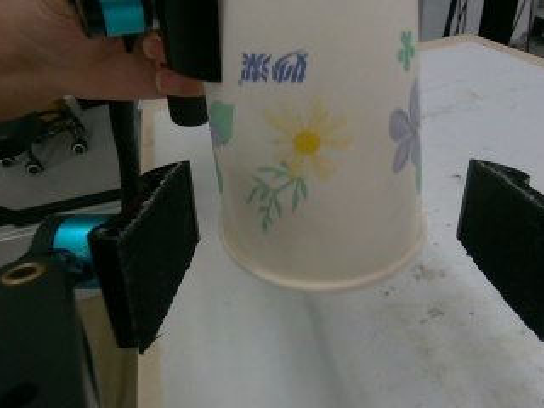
Which is more close to camera, the spot at pixel (383, 322) or the spot at pixel (500, 94)? the spot at pixel (383, 322)
The spot at pixel (206, 206) and the spot at pixel (5, 249): distance? About 57.5 inches.
Which one is less deep in the scene, the mat at (534, 94) or the spot at pixel (206, 206)? the spot at pixel (206, 206)
In the actual world, the mat at (534, 94) is how far from the spot at pixel (500, 94)? Around 1.5 inches, point to point.
What's the distance to the spot at pixel (369, 296) from the camera position? 9.1 inches.
What's the depth of the spot at pixel (481, 147) in this frame? It's roughly 13.4 inches from the lens.
From where the camera sits, does the spot at pixel (5, 249) lie nearer than the spot at pixel (181, 262)? True or false? False
What is the true 3D distance from the spot at pixel (369, 296) to the spot at pixel (481, 147)? approx 8.3 inches
